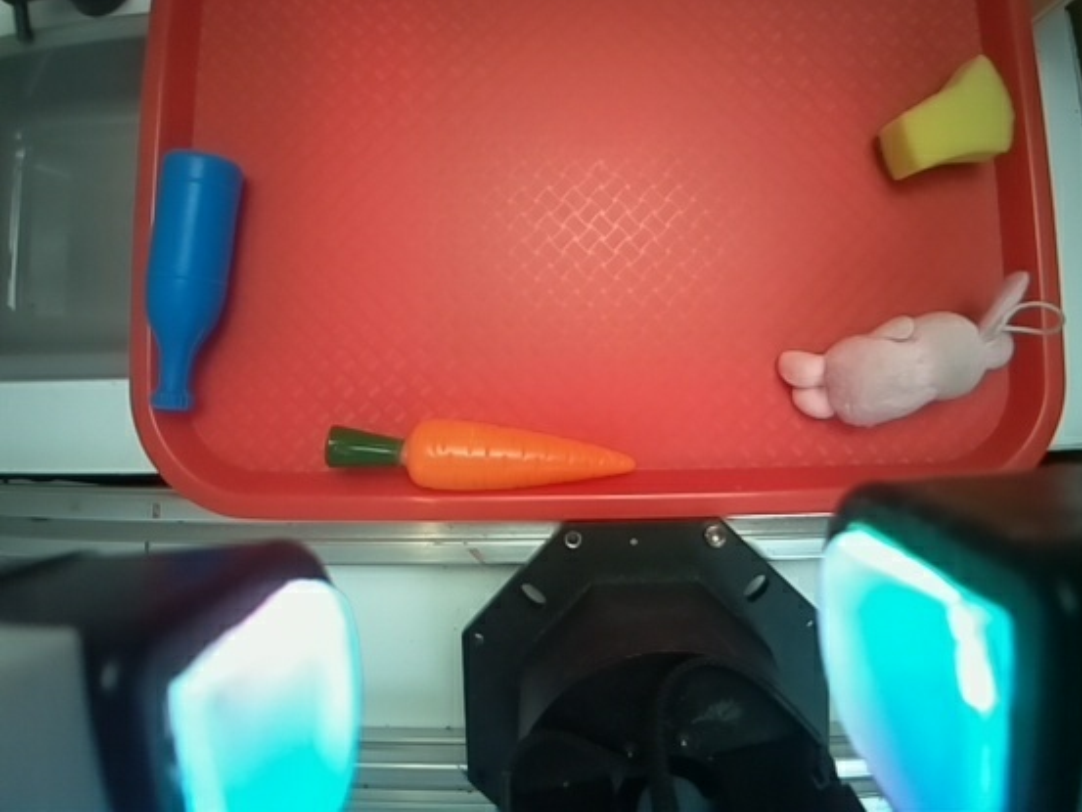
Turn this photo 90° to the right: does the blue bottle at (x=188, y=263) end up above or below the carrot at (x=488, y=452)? above
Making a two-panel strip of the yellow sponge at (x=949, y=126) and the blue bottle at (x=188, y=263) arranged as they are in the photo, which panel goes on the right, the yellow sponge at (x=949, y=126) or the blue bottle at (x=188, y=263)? the yellow sponge
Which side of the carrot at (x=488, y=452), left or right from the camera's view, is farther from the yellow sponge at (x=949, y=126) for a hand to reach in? left
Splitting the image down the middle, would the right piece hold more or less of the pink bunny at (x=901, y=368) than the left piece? more
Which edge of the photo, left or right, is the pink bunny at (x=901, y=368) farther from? left
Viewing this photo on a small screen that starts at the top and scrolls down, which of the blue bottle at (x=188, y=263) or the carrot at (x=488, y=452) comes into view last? the carrot
